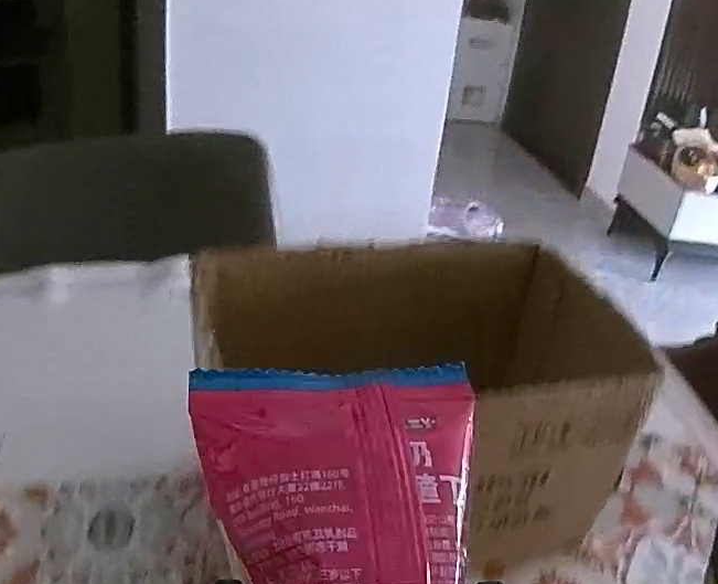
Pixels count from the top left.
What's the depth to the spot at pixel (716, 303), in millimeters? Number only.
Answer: 2300
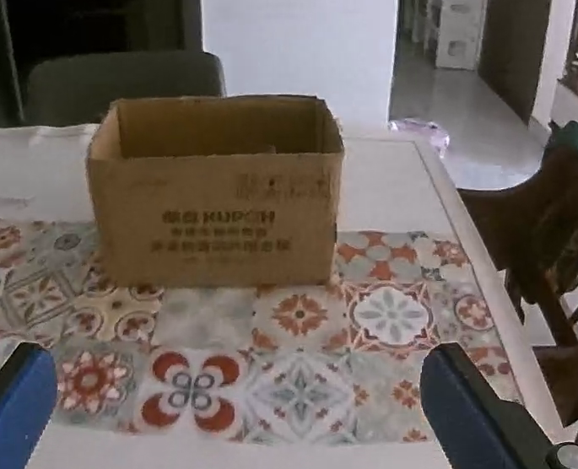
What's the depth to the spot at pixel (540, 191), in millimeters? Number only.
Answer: 753
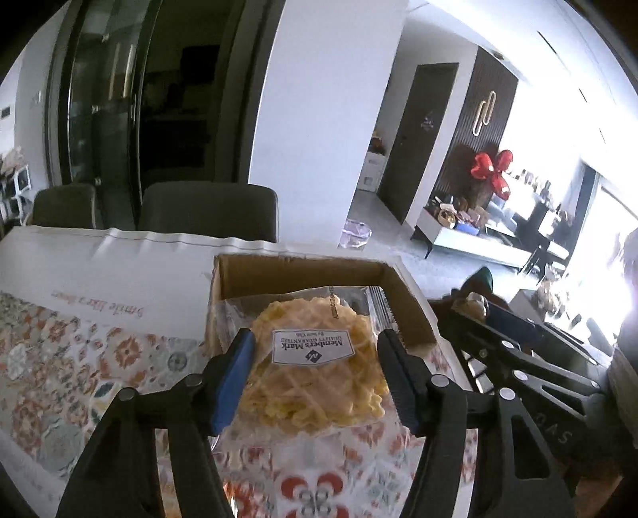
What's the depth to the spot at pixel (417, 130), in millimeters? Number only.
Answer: 2455
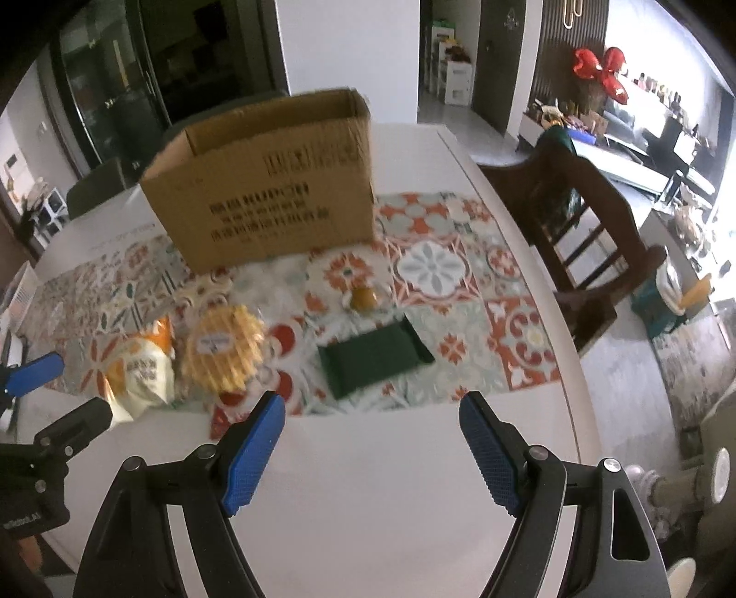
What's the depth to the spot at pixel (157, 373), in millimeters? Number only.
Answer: 202
